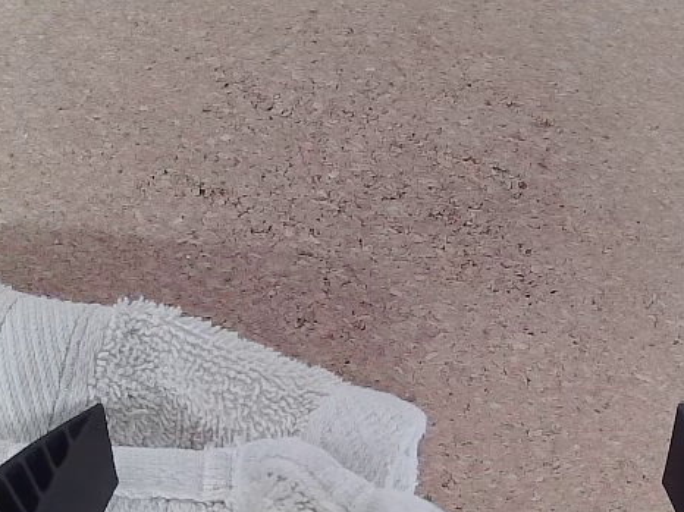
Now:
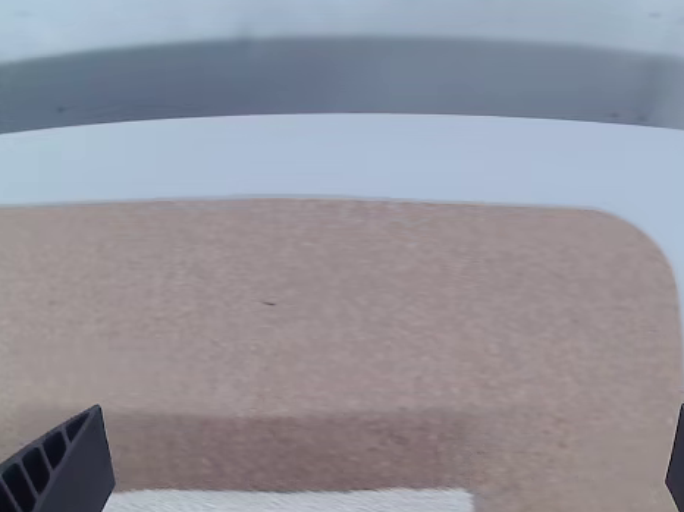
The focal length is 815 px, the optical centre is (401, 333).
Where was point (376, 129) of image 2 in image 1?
out of view
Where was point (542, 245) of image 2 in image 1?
out of view
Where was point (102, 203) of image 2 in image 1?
out of view
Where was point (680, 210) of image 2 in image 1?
out of view
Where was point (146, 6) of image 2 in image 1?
out of view
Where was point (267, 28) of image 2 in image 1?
out of view
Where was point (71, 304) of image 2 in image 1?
out of view
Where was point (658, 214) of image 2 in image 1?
out of view
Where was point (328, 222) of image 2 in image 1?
out of view
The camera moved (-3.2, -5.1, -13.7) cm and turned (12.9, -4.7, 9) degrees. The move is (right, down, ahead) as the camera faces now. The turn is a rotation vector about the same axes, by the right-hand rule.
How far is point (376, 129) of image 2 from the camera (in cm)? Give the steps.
Match in image 1: out of view, so can't triangulate
Estimated depth ≈ 38.2 cm
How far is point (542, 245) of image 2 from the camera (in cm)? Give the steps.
Match in image 1: out of view, so can't triangulate
Estimated depth ≈ 35.2 cm
